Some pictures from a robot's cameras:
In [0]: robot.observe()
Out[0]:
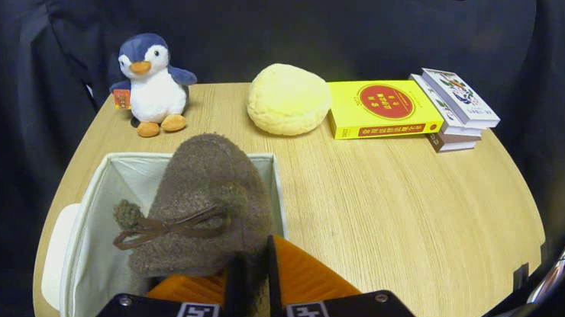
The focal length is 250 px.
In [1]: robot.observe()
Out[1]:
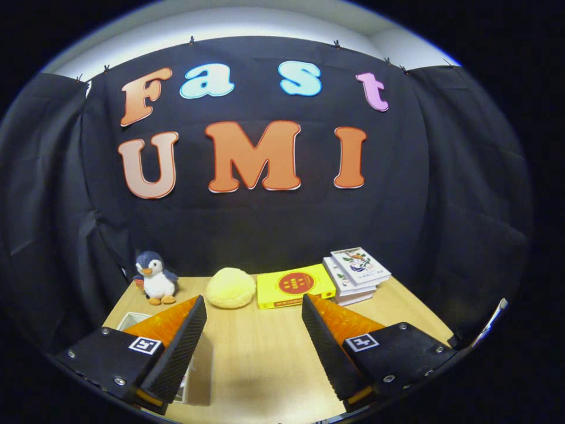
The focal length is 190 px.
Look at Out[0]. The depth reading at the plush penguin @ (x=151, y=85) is 40.2 centimetres.
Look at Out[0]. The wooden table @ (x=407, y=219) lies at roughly 38.8 centimetres from the camera.
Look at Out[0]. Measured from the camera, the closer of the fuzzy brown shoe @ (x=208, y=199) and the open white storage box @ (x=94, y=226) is the fuzzy brown shoe.
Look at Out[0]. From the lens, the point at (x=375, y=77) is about 70.8 centimetres away.
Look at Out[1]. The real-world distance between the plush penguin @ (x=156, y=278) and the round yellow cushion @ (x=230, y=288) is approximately 26.7 centimetres.
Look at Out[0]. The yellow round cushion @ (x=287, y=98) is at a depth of 42.0 centimetres.
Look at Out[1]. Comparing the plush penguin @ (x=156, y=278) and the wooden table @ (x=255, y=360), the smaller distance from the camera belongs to the wooden table.
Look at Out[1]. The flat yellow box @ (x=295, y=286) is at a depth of 61.0 centimetres.
